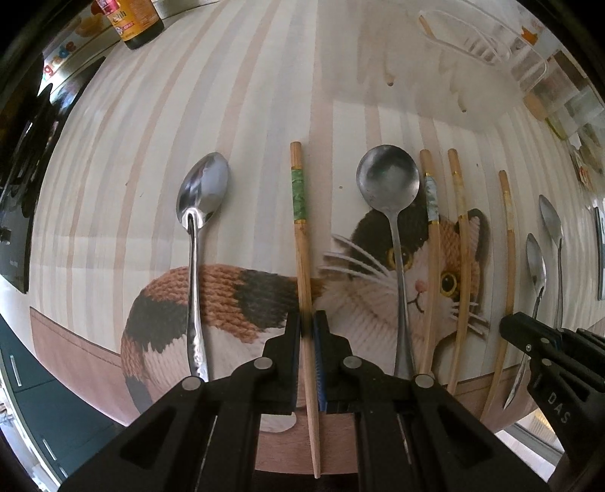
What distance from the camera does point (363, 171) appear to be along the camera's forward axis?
12.2 cm

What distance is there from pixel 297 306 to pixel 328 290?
19 mm

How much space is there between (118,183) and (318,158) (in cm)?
15.8

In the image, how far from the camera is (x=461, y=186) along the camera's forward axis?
13.0 cm

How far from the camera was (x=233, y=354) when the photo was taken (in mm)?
123

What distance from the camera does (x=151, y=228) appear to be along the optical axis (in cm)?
13.1

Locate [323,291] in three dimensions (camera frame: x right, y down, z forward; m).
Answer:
(0.011, 0.019, 0.126)

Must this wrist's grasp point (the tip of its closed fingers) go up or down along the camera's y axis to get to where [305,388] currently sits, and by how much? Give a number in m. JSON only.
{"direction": "down", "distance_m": 0.043}

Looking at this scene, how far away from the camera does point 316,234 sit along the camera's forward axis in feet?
0.424

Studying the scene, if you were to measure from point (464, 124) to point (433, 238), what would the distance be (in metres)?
0.116

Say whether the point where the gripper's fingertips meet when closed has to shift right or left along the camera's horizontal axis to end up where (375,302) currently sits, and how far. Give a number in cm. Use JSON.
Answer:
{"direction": "right", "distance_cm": 4.1}

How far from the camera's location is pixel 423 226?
0.129m

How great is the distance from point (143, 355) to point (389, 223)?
18.6 cm

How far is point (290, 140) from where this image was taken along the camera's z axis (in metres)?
0.135

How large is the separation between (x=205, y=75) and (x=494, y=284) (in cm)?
28.8

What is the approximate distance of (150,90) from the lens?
0.143 metres

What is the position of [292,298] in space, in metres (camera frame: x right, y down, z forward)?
(-0.006, 0.023, 0.126)

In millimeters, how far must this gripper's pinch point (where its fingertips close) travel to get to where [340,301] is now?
24

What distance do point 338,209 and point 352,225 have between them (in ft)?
0.041

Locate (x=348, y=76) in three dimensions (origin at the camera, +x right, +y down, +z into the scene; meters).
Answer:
(0.036, -0.143, 0.140)

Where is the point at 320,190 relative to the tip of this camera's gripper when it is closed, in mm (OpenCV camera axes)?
(10, -74, 1)

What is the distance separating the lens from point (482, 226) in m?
0.129
